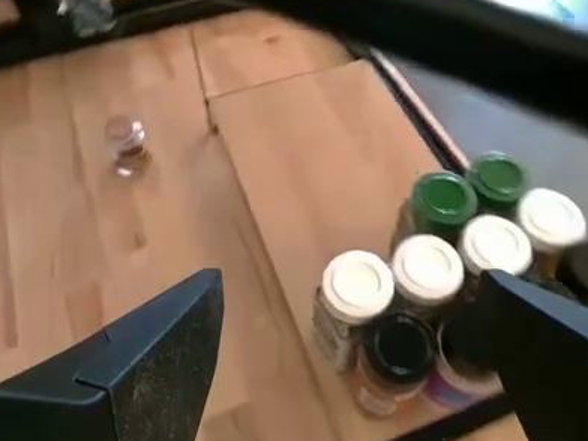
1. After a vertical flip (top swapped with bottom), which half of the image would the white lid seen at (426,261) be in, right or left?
Right.
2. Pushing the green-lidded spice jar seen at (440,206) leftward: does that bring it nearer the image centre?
Yes.
